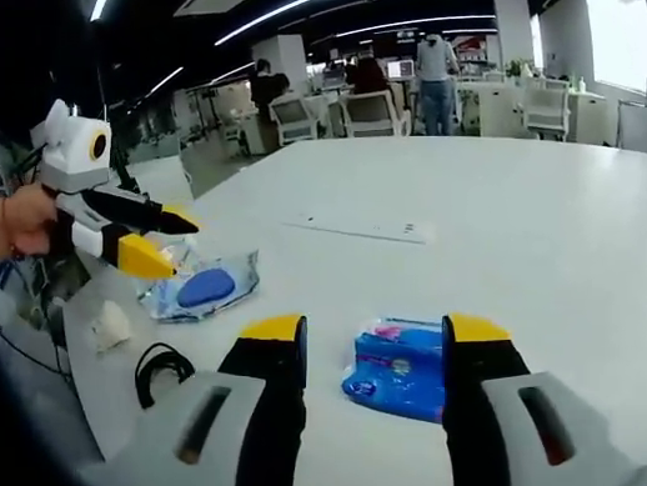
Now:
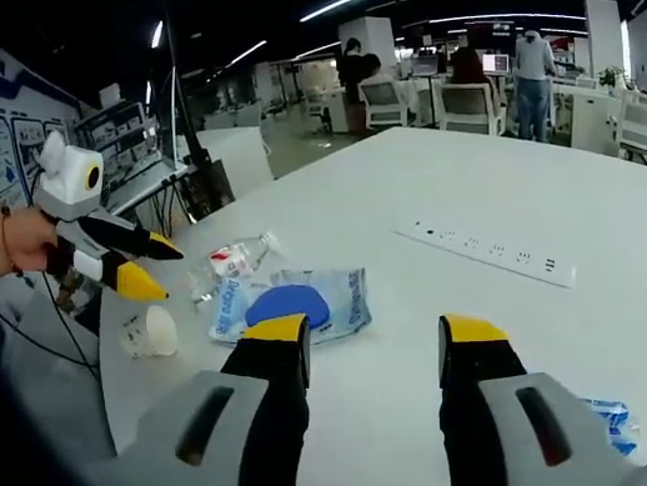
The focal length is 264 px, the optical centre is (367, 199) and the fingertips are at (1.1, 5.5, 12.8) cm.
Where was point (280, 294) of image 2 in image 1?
[200, 278]
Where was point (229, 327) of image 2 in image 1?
[165, 309]
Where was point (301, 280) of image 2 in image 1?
[214, 265]
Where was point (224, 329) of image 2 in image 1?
[162, 310]
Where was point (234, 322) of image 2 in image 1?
[168, 305]
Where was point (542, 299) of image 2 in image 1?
[417, 262]
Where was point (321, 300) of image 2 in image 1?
[228, 277]
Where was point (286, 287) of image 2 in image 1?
[204, 272]
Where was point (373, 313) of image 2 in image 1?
[261, 276]
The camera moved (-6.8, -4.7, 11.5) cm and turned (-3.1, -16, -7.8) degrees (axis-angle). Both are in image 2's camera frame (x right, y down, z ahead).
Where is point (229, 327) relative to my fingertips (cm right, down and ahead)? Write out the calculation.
Match in image 1: (165, 309)
Lens distortion: large, but it has little effect on this depth
Without the rotation = (165, 309) rotated by (3.1, 16, 7.8) degrees = (256, 258)
Parallax in y = 258 - 327 = -69 px
Pixels from centre = 258 - 199 = 59 px
Depth = (focal length × move down - pixels from centre × move ahead) / parallax = (264 × (-4.7) - 59 × 11.5) / (-69) = (-1240.8 - 678.5) / (-69) = -1919.3 / (-69) = 27.8 cm
Right of the camera ≈ -17.9 cm
Down from the camera ≈ 16.7 cm
From the fingertips = (right, down, depth) - fingertips = (-17.9, 16.7, 27.8) - (1.1, 5.5, 12.8) = (-19.0, 11.2, 15.0) cm
Is that point where the fingertips would close? no
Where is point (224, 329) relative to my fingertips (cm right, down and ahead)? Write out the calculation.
Match in image 1: (162, 310)
Lens distortion: large, but it has little effect on this depth
Without the rotation = (162, 310) rotated by (3.1, 16, 7.8) degrees = (254, 259)
Parallax in y = 259 - 329 = -70 px
Pixels from centre = 259 - 199 = 60 px
Depth = (focal length × move down - pixels from centre × move ahead) / parallax = (264 × (-4.7) - 60 × 11.5) / (-70) = (-1240.8 - 690) / (-70) = -1930.8 / (-70) = 27.6 cm
Right of the camera ≈ -18.6 cm
Down from the camera ≈ 16.9 cm
From the fingertips = (right, down, depth) - fingertips = (-18.6, 16.9, 27.6) - (1.1, 5.5, 12.8) = (-19.7, 11.4, 14.8) cm
Is that point where the fingertips would close? no
